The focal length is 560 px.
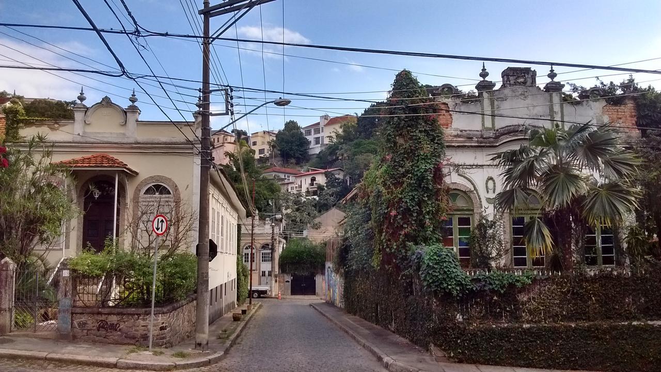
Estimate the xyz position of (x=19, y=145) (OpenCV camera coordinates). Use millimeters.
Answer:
(-9653, -1244, 17422)

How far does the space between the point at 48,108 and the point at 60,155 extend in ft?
73.5

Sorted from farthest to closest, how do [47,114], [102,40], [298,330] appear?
[47,114] → [298,330] → [102,40]

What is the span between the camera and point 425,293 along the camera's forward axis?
12.7 meters

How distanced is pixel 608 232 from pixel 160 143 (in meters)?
14.6

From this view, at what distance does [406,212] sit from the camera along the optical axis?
1475 cm

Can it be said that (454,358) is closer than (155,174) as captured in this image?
Yes

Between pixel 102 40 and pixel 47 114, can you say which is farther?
pixel 47 114

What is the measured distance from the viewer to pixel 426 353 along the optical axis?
493 inches

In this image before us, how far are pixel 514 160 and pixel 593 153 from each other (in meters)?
1.91

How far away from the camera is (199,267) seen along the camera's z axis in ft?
44.0

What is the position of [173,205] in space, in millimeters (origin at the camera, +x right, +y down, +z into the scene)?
(-4952, 610, 17656)

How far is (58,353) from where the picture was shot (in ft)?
35.4

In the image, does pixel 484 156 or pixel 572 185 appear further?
pixel 484 156

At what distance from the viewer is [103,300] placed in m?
12.6

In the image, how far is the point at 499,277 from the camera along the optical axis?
39.8ft

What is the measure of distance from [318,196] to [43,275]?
213ft

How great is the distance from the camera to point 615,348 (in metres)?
11.4

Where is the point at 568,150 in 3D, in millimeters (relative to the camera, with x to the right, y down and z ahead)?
(5613, -833, 13203)

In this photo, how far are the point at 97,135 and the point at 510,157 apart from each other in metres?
12.8

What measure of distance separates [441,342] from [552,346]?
226cm

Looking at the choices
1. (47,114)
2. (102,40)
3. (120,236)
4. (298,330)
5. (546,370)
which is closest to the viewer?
(102,40)

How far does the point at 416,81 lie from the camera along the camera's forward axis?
15523 millimetres
